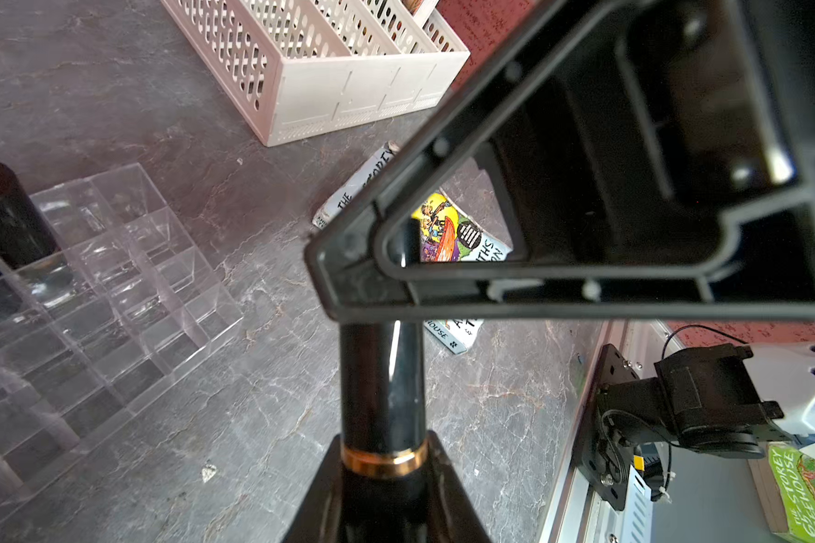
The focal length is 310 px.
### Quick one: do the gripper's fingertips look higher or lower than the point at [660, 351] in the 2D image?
In the 2D image, the gripper's fingertips appear lower than the point at [660, 351].

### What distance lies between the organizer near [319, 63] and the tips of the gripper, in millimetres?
Around 290 millimetres, I'd say.

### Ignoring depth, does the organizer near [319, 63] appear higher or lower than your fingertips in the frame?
In the frame, the organizer near [319, 63] appears higher than the fingertips.

